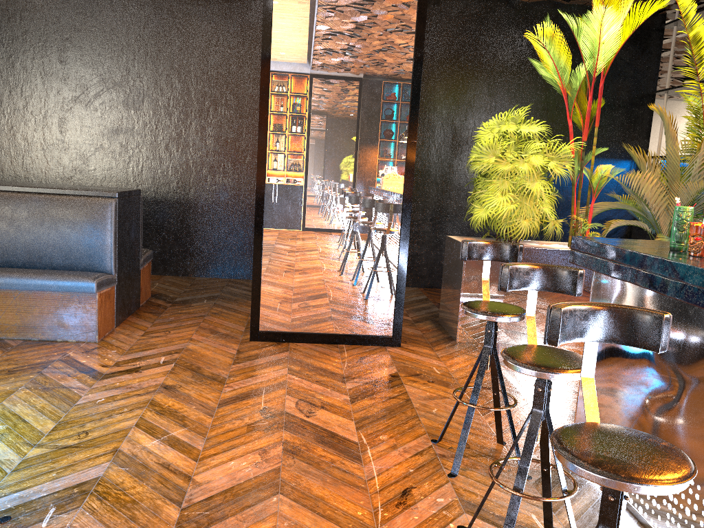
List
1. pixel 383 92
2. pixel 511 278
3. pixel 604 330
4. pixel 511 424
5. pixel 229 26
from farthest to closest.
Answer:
pixel 229 26 > pixel 383 92 > pixel 511 424 > pixel 511 278 > pixel 604 330

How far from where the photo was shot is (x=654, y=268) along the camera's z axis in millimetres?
2431

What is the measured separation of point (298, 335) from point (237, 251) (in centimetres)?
289

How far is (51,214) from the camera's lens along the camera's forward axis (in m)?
4.85

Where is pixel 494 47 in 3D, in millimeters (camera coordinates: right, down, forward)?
(1756, -2670, 7504)

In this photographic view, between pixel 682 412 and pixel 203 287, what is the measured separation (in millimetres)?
5521

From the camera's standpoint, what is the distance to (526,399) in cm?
405

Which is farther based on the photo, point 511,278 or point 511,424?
point 511,424

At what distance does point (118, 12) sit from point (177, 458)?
5.97m

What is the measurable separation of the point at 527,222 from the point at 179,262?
437cm

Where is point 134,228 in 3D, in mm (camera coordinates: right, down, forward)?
(-1980, -322, 5547)

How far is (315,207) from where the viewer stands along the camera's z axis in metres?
4.90

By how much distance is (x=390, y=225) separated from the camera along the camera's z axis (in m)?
4.97

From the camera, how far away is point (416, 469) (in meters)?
2.98

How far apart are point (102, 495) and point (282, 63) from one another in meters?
3.34

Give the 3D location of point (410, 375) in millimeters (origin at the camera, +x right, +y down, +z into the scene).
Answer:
(425, 803, 4407)

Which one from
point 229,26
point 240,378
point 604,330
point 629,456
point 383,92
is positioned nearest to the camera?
point 629,456

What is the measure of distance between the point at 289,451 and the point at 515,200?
3064mm

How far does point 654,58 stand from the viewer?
7685 mm

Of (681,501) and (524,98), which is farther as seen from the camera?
(524,98)

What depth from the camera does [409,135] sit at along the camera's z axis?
484cm

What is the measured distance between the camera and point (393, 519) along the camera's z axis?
2544 mm

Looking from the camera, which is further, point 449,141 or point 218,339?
point 449,141
